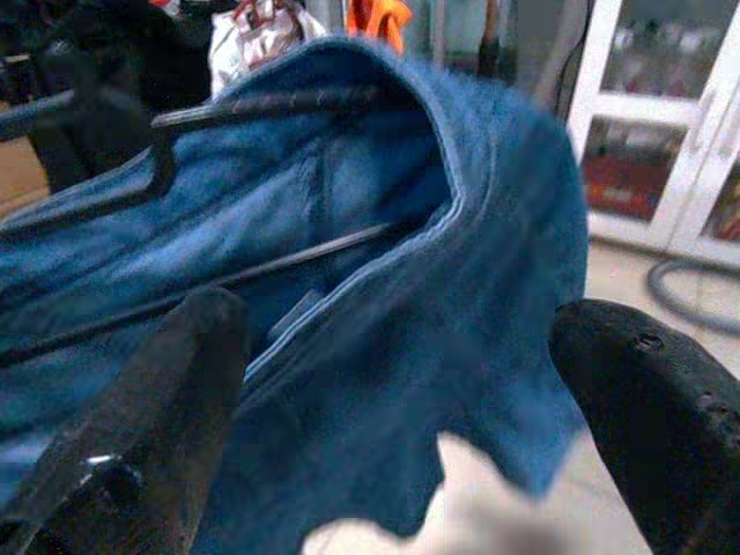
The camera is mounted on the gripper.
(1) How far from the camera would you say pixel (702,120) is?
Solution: 1.087m
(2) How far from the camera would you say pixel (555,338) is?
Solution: 0.100m
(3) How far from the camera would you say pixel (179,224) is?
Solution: 0.153m
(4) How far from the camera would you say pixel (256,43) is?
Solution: 0.667m
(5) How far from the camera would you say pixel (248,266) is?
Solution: 0.158m
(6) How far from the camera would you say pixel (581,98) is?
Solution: 1.195m
